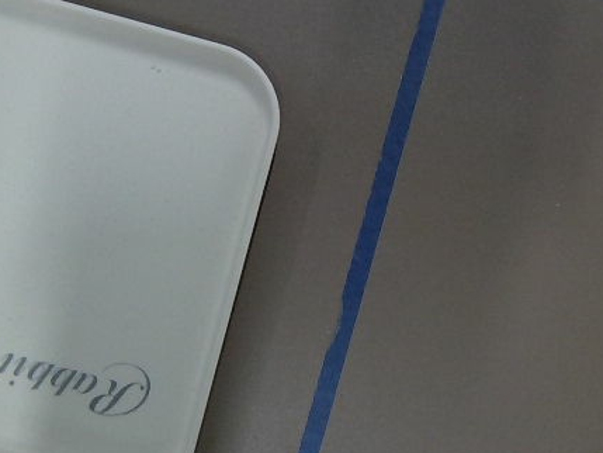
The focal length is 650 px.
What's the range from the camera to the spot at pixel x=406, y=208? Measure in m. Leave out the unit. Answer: 0.318
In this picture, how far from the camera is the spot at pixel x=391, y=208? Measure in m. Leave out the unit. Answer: 0.318
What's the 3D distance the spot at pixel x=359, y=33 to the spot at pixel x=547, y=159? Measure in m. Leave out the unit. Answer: 0.112
